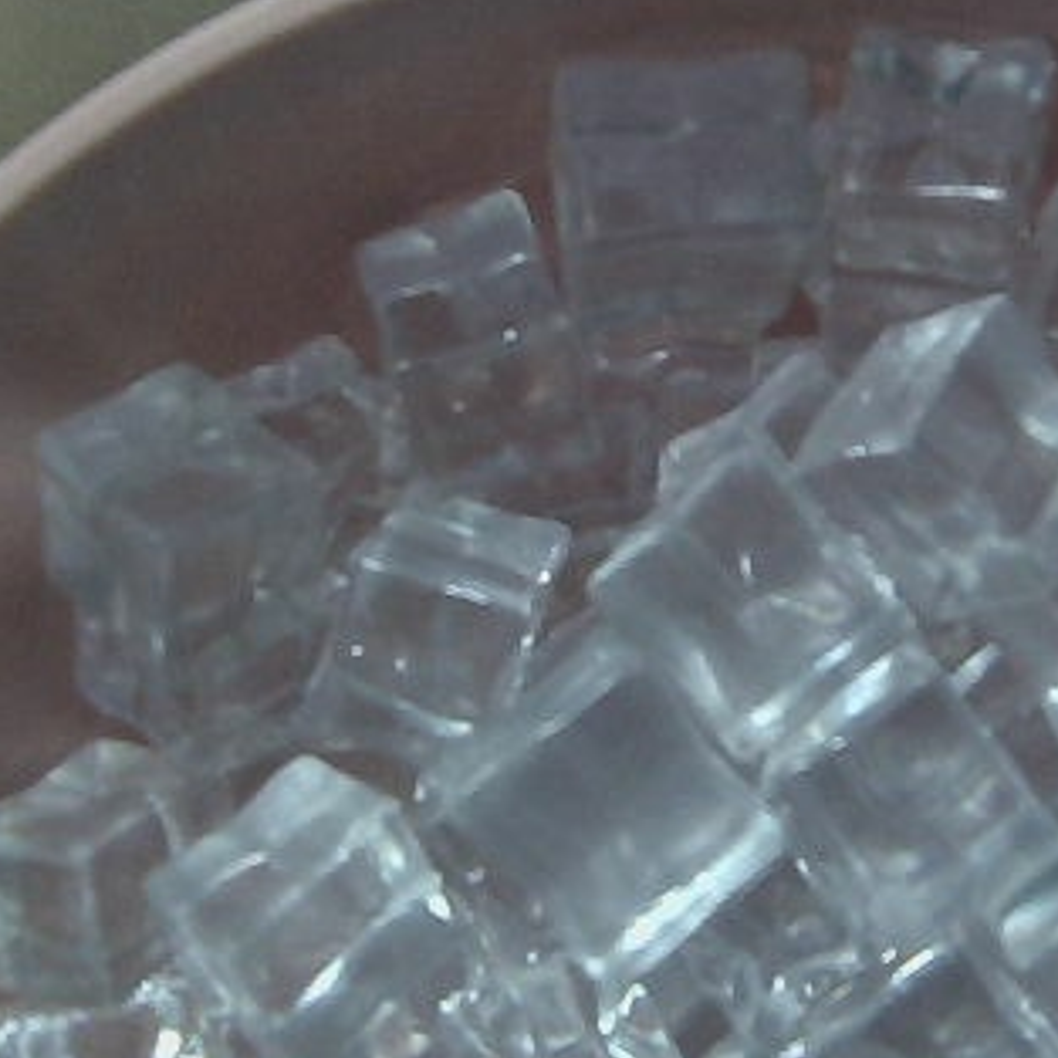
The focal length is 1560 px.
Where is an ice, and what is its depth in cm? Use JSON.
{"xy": [52, 860], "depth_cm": 16.9}
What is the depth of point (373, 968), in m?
0.168
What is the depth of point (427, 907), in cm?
16.8
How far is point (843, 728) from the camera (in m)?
0.155
